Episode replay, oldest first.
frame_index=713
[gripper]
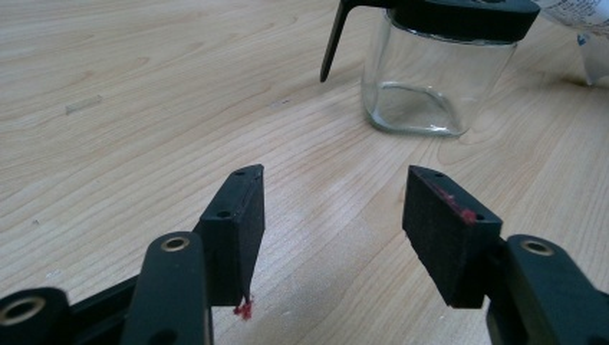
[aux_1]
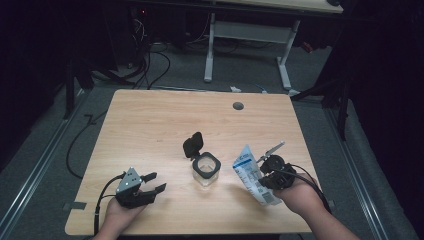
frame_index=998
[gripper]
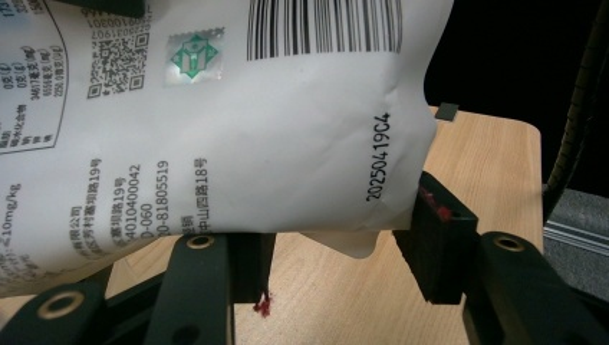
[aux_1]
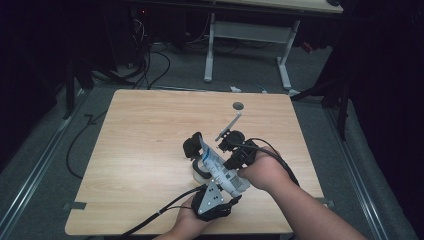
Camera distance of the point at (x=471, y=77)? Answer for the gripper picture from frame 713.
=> 7.0 inches.
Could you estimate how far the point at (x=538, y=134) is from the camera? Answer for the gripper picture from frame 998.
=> 12.5 inches.
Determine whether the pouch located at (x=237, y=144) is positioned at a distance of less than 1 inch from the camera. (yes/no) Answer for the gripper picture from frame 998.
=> No.
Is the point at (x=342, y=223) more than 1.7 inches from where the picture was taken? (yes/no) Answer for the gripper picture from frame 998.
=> Yes.
